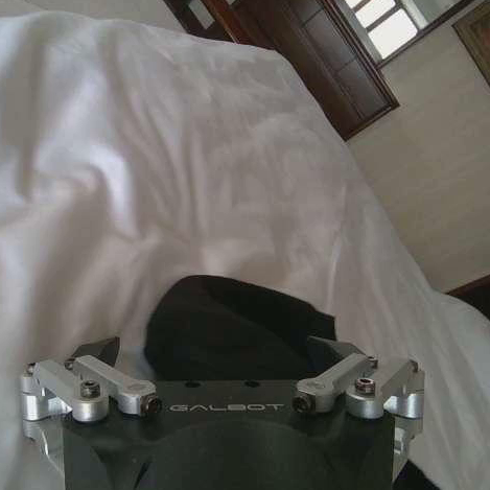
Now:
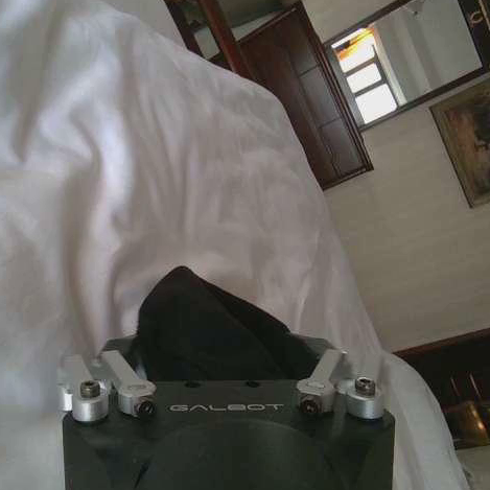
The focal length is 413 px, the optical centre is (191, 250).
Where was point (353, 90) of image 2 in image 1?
[365, 25]
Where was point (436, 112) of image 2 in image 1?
[460, 28]
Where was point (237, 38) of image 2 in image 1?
[230, 1]
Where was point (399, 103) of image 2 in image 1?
[420, 27]
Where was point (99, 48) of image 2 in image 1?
[83, 69]
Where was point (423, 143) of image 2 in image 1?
[451, 66]
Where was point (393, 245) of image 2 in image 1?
[434, 180]
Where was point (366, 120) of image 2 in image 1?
[384, 55]
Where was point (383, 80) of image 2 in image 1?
[398, 6]
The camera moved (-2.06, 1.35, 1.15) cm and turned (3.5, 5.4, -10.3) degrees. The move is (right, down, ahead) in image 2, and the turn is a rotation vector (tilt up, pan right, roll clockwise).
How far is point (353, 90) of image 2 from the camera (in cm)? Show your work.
In image 1: (365, 25)
Lens distortion: small
Without the rotation = (365, 25) rotated by (-3.5, -5.4, 10.3) degrees = (349, 93)
Shift in x = 349 - 353 = -4 px, too small to triangulate
Depth ≈ 298.4 cm
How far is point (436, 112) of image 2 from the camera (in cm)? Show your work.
In image 1: (460, 28)
Lens distortion: small
Without the rotation = (460, 28) rotated by (-3.5, -5.4, 10.3) degrees = (431, 114)
Shift in x = 431 - 436 = -5 px, too small to triangulate
Depth ≈ 288.3 cm
